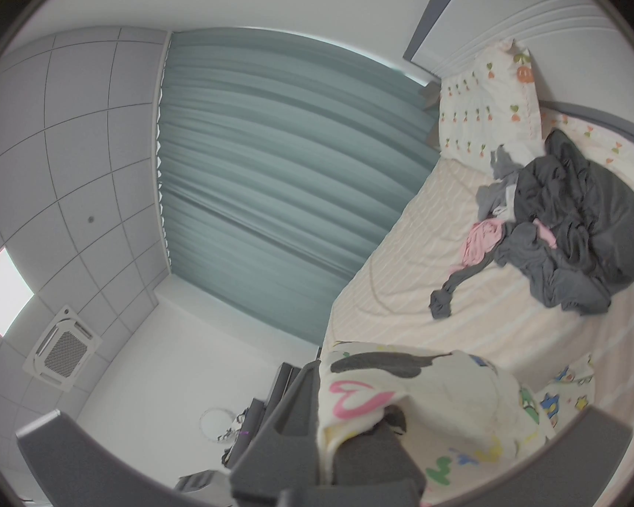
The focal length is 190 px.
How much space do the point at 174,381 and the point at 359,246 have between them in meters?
3.15

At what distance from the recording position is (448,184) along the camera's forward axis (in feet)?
2.47

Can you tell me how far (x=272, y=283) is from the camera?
2323mm

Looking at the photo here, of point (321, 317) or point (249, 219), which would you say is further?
point (321, 317)

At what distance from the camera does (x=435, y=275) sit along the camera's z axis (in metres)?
0.62

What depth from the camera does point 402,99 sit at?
1.06 m

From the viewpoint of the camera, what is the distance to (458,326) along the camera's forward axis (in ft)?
1.40

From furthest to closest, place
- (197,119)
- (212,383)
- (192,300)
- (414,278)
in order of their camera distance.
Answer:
(192,300), (212,383), (197,119), (414,278)

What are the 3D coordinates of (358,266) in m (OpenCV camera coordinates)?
(0.419, 0.132, 1.887)

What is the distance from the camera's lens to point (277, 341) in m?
2.76

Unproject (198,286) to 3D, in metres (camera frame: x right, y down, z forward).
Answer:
(-1.997, 0.539, 2.865)

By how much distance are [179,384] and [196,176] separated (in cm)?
279.8

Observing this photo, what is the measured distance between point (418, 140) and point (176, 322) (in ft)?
12.96

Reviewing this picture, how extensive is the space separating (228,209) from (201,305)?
178.6 cm

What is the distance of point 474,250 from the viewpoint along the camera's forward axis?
427 millimetres

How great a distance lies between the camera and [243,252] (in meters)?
2.15

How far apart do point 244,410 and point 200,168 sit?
9.741ft

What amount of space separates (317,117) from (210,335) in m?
3.27

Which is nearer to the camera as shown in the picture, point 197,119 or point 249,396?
point 197,119

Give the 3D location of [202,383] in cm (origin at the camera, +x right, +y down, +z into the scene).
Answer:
(-169.0, 187.9, 217.8)

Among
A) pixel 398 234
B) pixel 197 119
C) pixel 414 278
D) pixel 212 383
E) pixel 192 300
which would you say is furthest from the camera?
pixel 192 300

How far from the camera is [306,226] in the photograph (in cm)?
177.5

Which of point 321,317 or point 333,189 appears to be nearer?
point 333,189
